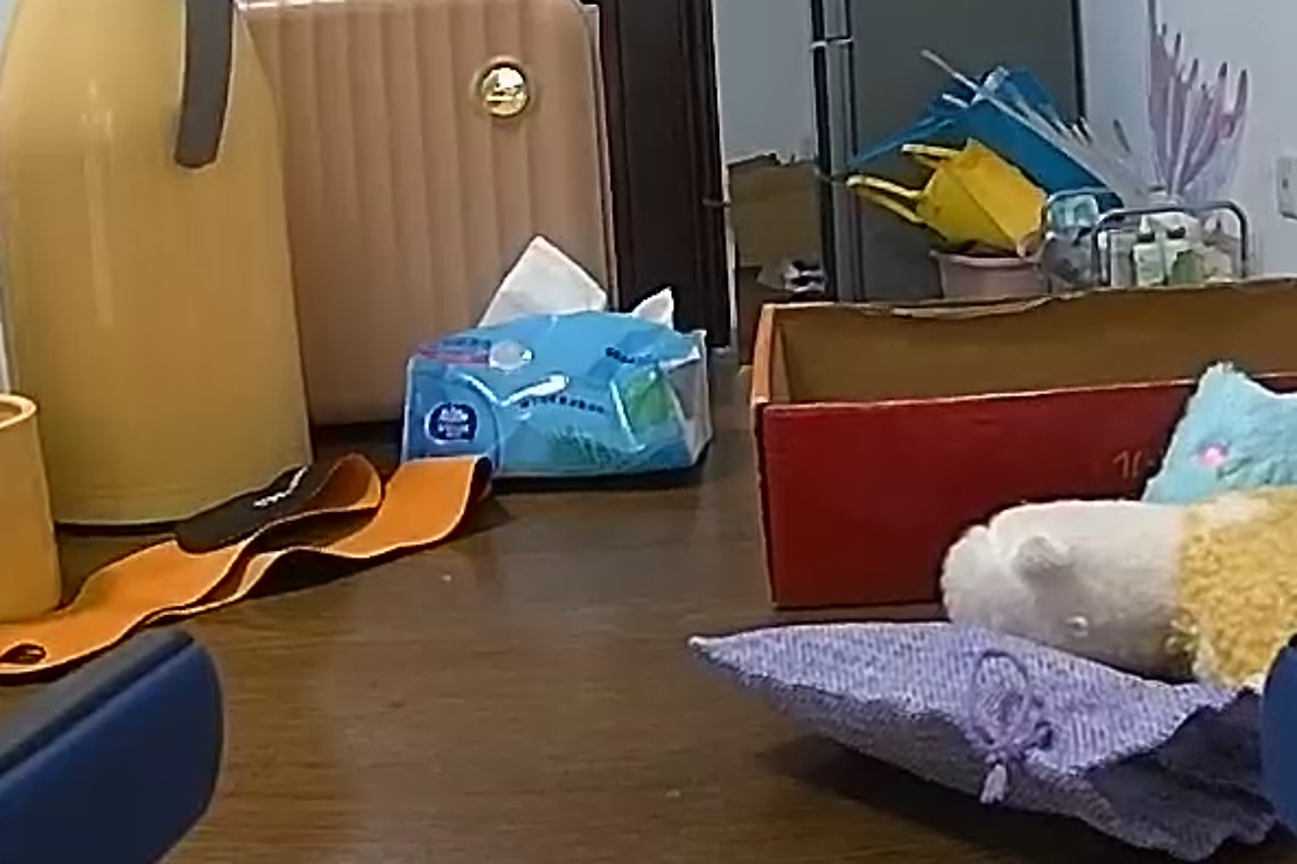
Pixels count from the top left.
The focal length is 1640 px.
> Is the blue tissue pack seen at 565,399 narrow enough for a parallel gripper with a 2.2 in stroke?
no
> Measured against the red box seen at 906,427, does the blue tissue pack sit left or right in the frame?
left
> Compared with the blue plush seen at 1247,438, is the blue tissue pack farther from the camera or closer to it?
farther
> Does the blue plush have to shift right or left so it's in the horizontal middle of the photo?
left
